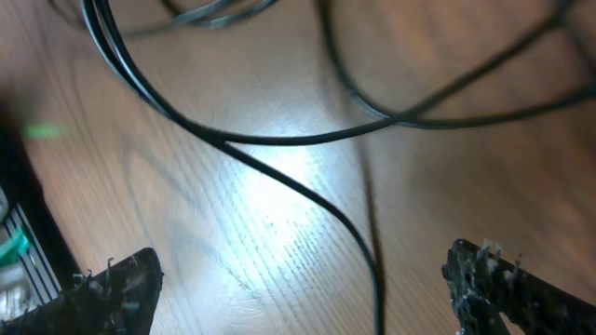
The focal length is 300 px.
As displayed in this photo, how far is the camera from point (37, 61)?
1.040ft

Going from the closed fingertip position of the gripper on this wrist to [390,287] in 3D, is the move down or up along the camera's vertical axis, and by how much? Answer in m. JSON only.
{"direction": "down", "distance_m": 0.038}

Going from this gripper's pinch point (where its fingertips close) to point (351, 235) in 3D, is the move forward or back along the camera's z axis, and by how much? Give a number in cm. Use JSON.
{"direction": "forward", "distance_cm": 9.4}

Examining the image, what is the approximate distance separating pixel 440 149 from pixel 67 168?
0.355 m

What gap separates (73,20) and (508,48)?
0.352 m

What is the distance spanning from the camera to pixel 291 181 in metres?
0.202

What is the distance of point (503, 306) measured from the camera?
0.073m

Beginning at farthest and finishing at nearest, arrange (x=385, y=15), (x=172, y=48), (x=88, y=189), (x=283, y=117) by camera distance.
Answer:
(x=88, y=189), (x=172, y=48), (x=283, y=117), (x=385, y=15)

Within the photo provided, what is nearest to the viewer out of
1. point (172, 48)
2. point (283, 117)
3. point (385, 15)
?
point (385, 15)

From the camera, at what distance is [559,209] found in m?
0.142

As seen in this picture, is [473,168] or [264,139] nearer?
[473,168]

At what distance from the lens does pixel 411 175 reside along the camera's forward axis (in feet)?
0.554

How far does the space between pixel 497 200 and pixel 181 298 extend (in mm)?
252

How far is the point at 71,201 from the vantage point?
1.056ft

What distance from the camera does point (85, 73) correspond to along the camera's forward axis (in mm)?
285

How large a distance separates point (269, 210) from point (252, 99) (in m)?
0.078

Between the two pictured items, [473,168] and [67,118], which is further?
[67,118]

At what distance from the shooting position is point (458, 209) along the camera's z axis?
160 mm

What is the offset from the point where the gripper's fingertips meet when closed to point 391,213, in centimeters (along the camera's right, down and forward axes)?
(5.6, -0.7, 8.1)

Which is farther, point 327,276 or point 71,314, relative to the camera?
point 327,276

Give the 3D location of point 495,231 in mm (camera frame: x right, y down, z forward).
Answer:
(103, 34, 154)

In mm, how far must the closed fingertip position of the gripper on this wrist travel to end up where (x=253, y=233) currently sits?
131

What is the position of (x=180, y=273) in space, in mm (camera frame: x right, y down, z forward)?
(-99, 93, 260)

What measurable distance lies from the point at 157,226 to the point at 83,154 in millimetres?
118

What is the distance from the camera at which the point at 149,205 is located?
267 mm

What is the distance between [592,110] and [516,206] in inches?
2.05

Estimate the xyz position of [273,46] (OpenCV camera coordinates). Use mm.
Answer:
(-14, -78, 196)
